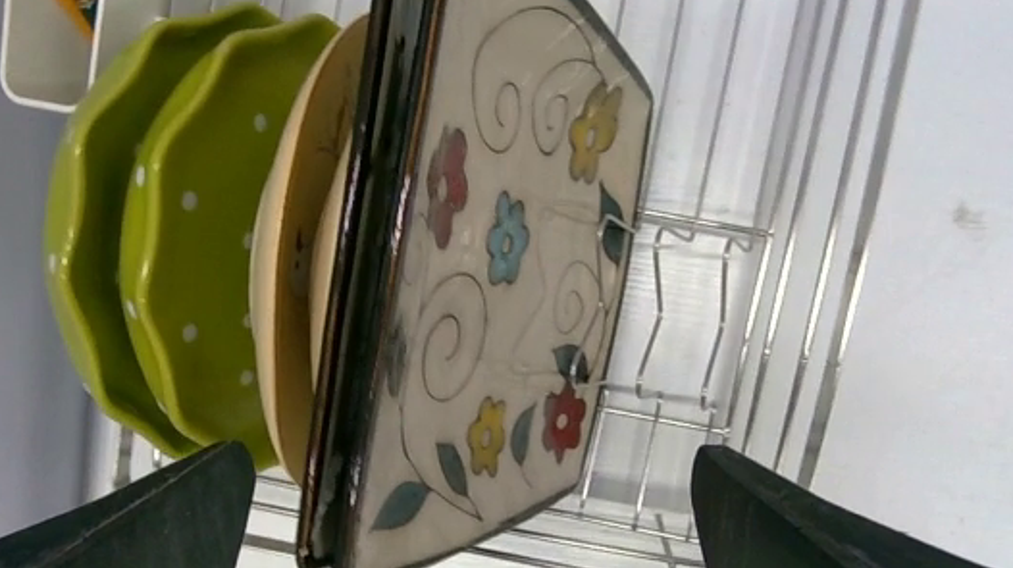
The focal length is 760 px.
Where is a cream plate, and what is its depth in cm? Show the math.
Location: (299, 245)
Edges: (268, 431), (320, 50)
Size in the image = √((320 - 268)² + (431 - 50)²) = 385 px
Real size ≈ 12.5 cm
Distance from the camera = focal length · real size / size in the image = 760 · 12.5 / 385 = 24.7 cm
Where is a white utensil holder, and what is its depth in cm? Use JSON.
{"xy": [52, 56], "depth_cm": 31.0}
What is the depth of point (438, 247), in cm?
24.5
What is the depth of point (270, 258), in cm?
23.0
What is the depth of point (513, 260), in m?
0.297
